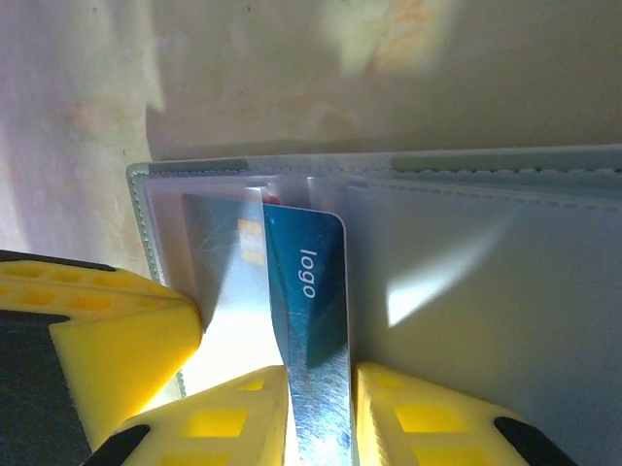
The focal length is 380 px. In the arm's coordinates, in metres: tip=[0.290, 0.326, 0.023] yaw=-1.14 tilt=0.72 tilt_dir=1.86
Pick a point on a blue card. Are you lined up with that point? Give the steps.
Blue card: pixel (306, 291)
Spot straight below the gripper: (320, 381)
Gap right in the picture ≈ -0.002 m
Gap up in the picture ≈ 0.025 m
Picture right, in the arm's axes = (cos(yaw), sin(yaw)) = (cos(-1.14), sin(-1.14)) = (0.418, -0.909)
Picture up, in the arm's axes = (-sin(yaw), cos(yaw)) = (0.909, 0.418)
Move = gap right · picture right + gap up · picture up = -0.002 · (0.418, -0.909) + 0.025 · (0.909, 0.418) = (0.022, 0.012) m
Goal = tip + move = (0.290, 0.326) + (0.022, 0.012) = (0.312, 0.338) m
Distance to move = √(0.022² + 0.012²) = 0.025 m
Lined up (within 0.02 m)? 0.025 ≥ 0.02, so no
